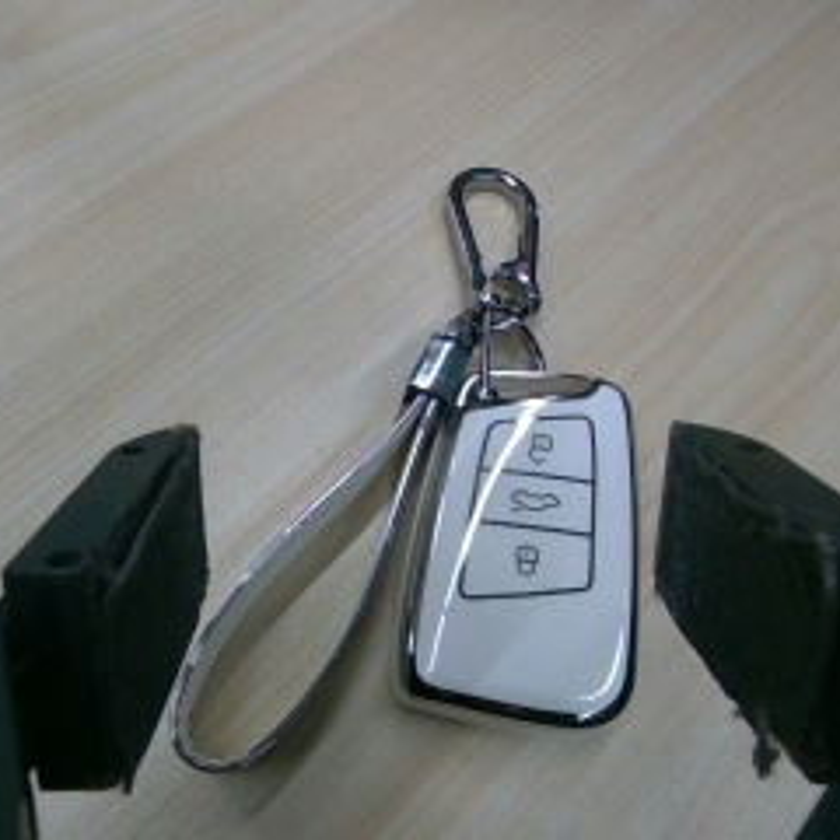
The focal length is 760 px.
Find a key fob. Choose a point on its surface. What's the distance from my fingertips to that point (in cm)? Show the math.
Where the fingertips would meet: pixel (439, 470), depth ≈ 11.4 cm
Key fob: pixel (519, 568), depth ≈ 13.1 cm
Forward = object depth - fingertip depth = 13.1 - 11.4 = 1.7 cm
Right of the fingertips ≈ 1.5 cm
Down from the fingertips ≈ 1.8 cm
Total distance = √(forward² + right² + down²) = √(1.7² + 1.5² + 1.8²) = 2.9 cm
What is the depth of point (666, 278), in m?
0.181
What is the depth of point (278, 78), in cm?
19.7
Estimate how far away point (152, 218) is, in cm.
17.4
